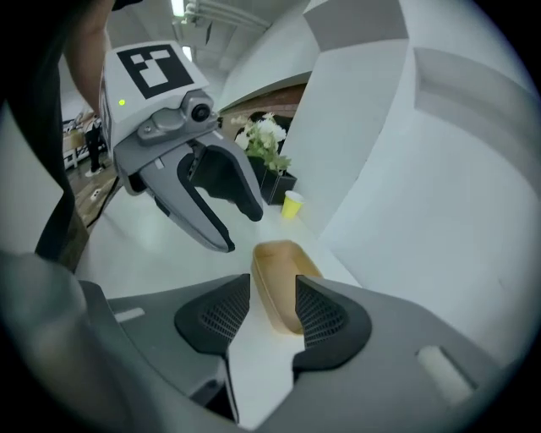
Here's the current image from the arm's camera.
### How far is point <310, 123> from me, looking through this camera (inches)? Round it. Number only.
16

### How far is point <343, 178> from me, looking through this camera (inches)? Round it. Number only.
13

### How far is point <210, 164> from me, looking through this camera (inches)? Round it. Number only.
5

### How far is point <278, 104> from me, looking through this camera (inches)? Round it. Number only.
36

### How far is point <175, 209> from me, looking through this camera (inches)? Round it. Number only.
3

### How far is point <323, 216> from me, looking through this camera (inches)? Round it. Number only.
15

